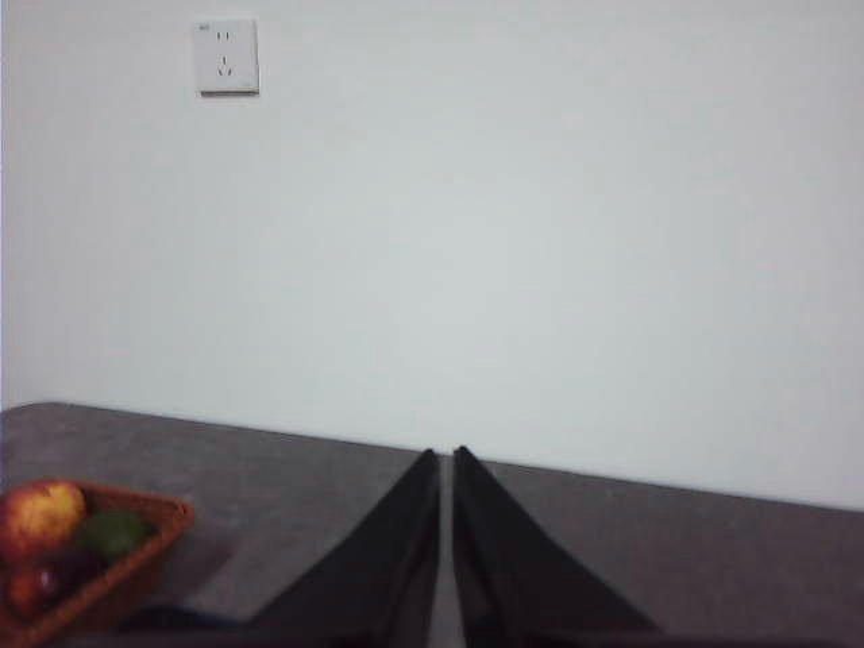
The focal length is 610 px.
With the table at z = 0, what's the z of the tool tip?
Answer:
310 mm
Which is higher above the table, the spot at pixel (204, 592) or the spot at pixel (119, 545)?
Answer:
the spot at pixel (119, 545)
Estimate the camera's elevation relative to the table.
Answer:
369 mm
